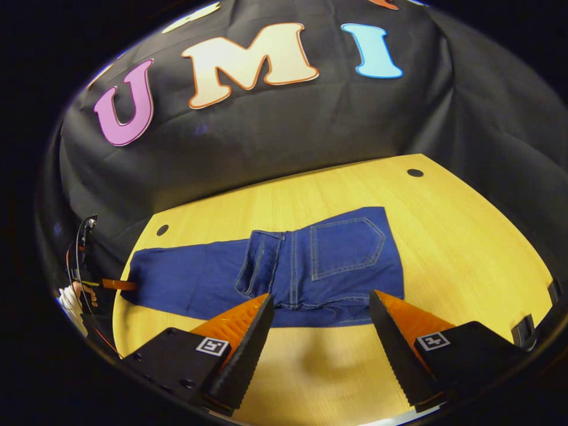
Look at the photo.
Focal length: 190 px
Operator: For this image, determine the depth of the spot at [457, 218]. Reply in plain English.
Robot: From the lens, the spot at [457, 218] is about 30.0 centimeters away.
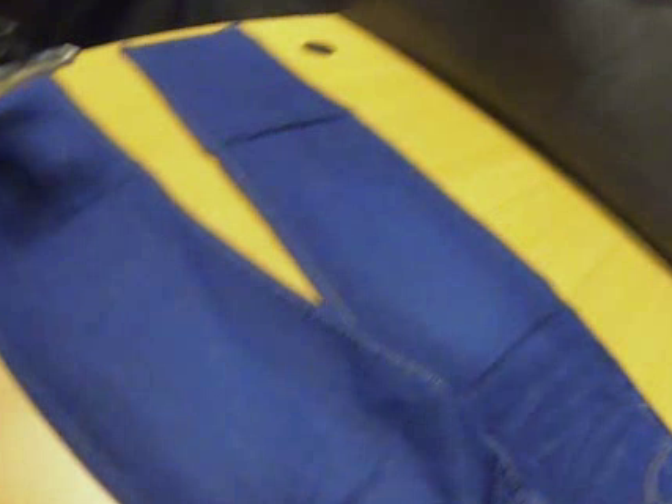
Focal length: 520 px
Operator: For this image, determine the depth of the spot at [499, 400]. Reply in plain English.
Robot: From the lens, the spot at [499, 400] is about 37.1 centimeters away.
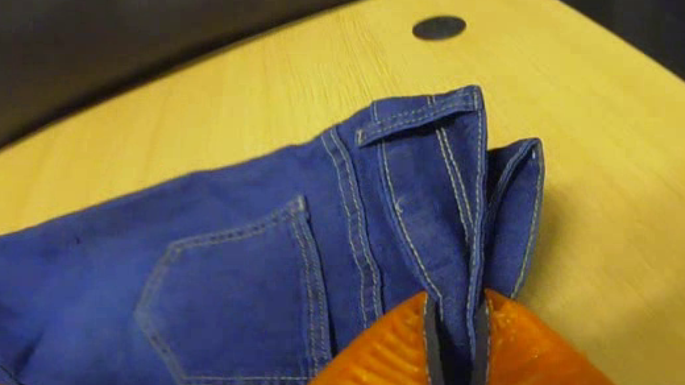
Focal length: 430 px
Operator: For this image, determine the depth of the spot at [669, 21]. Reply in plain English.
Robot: From the lens, the spot at [669, 21] is about 46.8 centimeters away.
